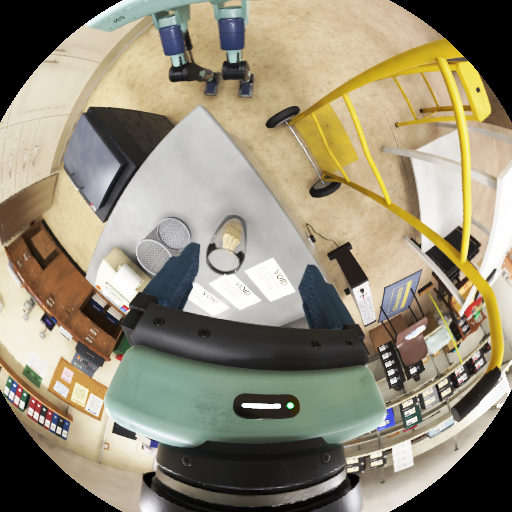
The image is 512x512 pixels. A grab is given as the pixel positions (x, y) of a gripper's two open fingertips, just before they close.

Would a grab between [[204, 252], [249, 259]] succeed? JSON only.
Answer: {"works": true}

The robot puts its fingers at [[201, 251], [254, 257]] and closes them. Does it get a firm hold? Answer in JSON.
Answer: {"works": true}

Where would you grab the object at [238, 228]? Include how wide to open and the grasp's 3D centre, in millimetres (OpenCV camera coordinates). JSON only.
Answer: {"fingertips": [[202, 243], [250, 257]], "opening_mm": 78, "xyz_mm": [-46, -9, 268]}

